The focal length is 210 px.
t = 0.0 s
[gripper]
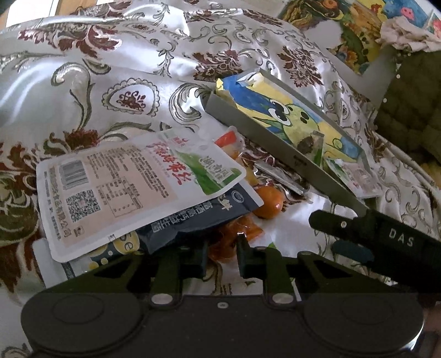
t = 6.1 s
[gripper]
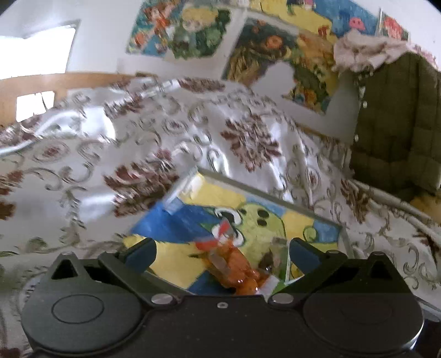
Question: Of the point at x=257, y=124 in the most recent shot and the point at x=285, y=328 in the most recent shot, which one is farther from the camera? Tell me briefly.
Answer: The point at x=257, y=124 in the most recent shot sits farther back.

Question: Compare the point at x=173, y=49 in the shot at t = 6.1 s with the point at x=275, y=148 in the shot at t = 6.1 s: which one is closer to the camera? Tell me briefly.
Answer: the point at x=275, y=148 in the shot at t = 6.1 s

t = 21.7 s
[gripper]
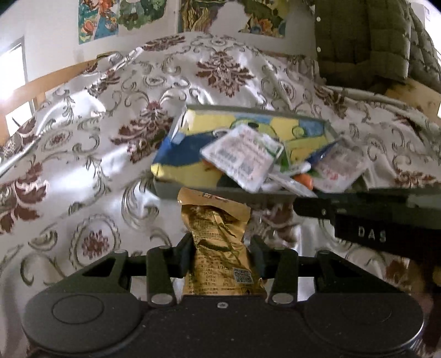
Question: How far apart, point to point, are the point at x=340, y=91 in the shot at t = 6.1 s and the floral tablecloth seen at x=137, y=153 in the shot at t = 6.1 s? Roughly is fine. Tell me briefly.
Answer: Just about 38 inches.

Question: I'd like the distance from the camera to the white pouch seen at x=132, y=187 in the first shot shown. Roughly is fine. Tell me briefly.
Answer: About 5 inches.

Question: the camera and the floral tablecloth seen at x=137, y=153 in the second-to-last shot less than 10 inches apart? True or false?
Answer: False

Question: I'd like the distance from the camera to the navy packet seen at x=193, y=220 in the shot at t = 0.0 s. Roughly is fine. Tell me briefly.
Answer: Its depth is about 5 inches.

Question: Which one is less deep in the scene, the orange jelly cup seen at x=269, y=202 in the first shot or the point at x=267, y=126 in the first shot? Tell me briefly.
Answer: The orange jelly cup seen at x=269, y=202 in the first shot sits closer.

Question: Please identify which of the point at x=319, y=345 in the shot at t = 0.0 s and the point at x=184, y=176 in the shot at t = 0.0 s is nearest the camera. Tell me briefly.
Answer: The point at x=319, y=345 in the shot at t = 0.0 s, I think.

